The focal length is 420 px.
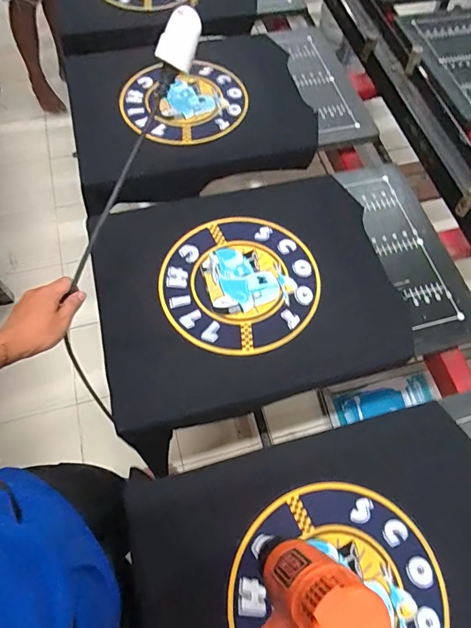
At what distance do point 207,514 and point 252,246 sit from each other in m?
0.44

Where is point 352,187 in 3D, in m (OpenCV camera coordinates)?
(0.229, -0.240, 0.824)

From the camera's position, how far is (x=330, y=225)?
0.78 metres

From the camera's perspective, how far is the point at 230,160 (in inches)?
34.29

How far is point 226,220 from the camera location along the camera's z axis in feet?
2.60

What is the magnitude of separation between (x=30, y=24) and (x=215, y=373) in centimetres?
233.1

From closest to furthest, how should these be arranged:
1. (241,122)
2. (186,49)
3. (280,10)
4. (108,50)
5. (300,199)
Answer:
(186,49) → (300,199) → (241,122) → (108,50) → (280,10)

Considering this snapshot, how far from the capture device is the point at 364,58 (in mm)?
1020

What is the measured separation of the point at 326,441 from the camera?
0.58 meters

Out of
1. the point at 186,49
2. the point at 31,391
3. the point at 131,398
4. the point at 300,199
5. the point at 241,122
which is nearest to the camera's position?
the point at 186,49

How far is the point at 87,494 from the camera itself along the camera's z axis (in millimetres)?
626

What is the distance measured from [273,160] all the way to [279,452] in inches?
23.44

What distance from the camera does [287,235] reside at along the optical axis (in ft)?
2.53

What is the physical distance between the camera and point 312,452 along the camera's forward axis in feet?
1.87

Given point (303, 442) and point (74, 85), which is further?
point (74, 85)

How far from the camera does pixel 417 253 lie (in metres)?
0.74

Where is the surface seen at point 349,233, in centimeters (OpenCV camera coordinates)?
(20.8, -14.3, 76.5)

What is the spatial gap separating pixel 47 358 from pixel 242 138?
3.649ft

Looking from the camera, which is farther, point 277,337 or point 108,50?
point 108,50

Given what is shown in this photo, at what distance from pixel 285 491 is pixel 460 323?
39.4 cm

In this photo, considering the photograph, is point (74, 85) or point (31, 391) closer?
point (74, 85)

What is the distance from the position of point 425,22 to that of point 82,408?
160.7 centimetres

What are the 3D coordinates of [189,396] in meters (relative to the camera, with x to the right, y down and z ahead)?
(-0.067, 0.125, 0.633)
